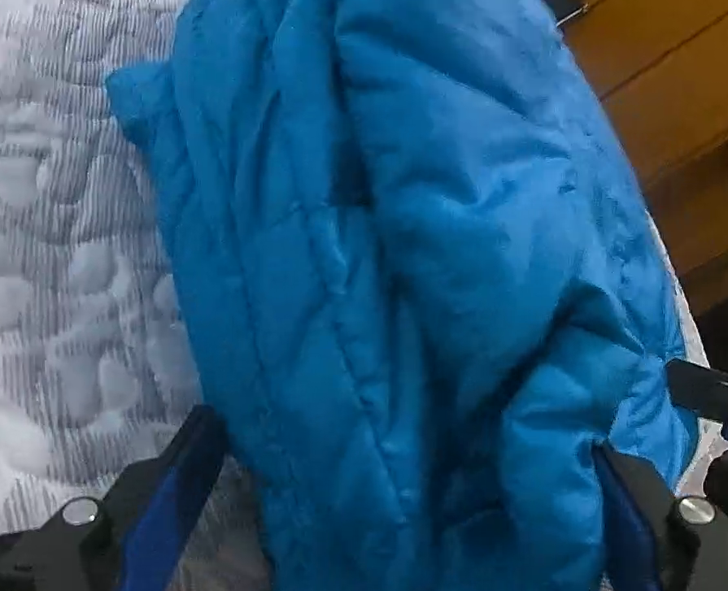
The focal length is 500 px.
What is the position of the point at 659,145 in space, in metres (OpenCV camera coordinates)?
(1.006, -0.515, 1.447)

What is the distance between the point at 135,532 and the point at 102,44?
14.1cm

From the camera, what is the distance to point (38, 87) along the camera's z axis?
0.11 m

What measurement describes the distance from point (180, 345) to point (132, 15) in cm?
11.8

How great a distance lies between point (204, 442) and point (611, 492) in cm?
9.0

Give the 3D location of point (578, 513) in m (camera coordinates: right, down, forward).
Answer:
(0.041, 0.043, 0.084)

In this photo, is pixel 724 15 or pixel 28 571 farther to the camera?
pixel 724 15

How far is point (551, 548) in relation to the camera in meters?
0.09

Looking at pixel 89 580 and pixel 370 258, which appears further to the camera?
pixel 370 258

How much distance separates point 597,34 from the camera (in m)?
1.59

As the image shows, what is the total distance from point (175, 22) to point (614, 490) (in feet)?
0.66

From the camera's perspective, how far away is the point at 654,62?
143.2 cm

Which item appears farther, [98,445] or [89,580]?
[98,445]

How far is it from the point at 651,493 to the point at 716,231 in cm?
191.6

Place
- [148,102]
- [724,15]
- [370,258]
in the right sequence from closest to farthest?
[370,258], [148,102], [724,15]

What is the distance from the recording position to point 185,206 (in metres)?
0.13

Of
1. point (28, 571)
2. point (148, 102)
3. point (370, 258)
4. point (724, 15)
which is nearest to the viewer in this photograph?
point (28, 571)

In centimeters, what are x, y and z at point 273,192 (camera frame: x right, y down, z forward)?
(-2.0, -2.3, 11.0)

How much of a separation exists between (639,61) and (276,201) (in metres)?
1.88

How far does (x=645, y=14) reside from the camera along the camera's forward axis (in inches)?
56.37

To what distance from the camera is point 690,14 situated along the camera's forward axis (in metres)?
1.30

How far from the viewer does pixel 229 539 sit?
0.435 ft

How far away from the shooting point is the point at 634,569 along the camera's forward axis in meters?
0.07
